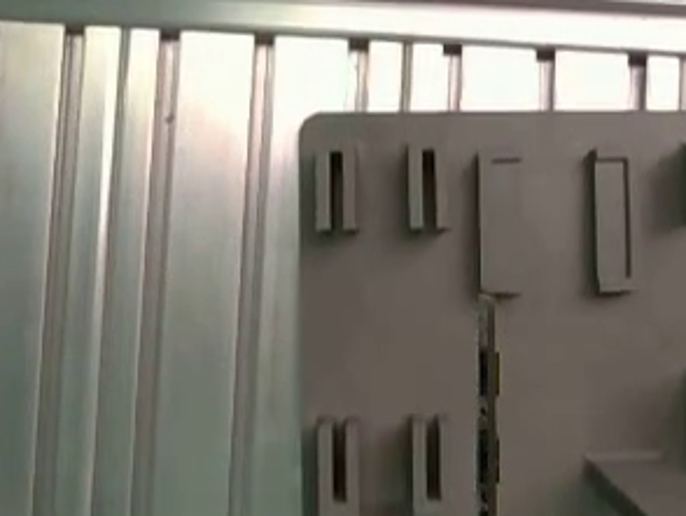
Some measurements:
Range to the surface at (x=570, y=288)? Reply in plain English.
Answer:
0.373 meters, roughly.
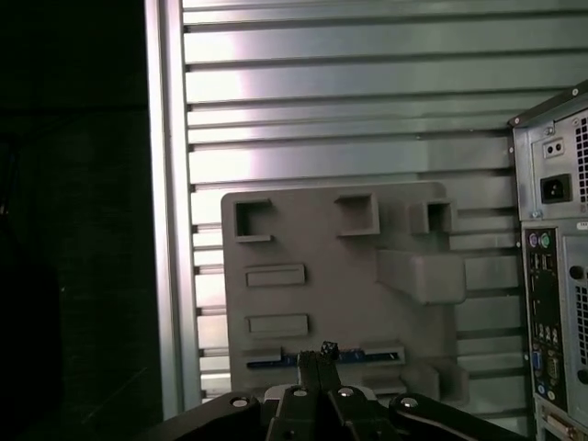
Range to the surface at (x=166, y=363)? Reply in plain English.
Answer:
0.346 meters, roughly.
